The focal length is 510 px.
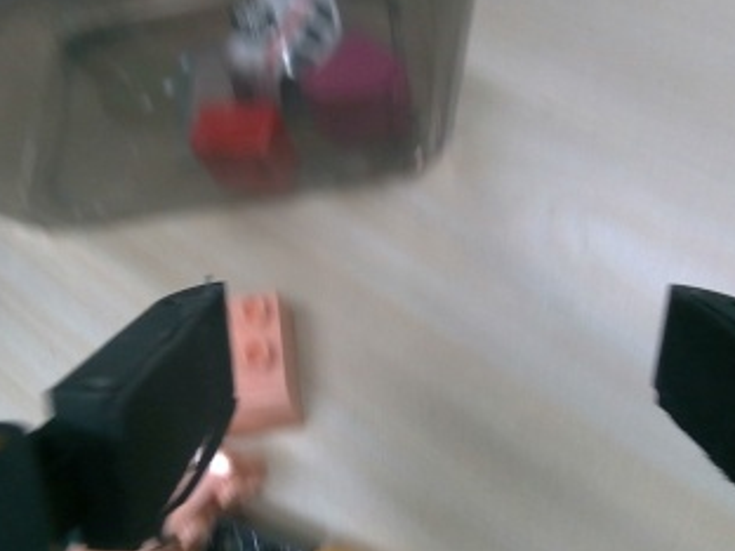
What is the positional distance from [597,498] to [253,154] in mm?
172

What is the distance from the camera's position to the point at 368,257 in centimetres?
20.9

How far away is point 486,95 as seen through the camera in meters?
0.228

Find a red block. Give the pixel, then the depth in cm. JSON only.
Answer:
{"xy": [243, 144], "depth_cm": 19.1}

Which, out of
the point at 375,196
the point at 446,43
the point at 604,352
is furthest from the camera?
the point at 375,196

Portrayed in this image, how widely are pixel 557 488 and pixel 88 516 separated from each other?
0.495 ft

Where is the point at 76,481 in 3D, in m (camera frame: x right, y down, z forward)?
(-0.035, 0.025, 0.063)

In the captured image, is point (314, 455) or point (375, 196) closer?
point (314, 455)

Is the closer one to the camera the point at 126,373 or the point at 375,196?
the point at 126,373

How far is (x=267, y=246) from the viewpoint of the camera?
0.217m

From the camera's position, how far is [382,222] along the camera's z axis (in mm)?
213

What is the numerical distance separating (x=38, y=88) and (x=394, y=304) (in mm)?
131

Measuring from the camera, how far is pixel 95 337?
8.44 inches

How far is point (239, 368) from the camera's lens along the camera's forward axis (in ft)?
0.590

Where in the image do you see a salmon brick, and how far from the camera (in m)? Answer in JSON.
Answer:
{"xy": [267, 359], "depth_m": 0.177}

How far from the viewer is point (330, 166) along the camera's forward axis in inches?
8.26

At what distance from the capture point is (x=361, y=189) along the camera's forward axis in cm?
22.0

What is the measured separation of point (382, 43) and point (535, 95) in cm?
10.4

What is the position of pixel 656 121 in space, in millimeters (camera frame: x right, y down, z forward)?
(124, -66, 211)
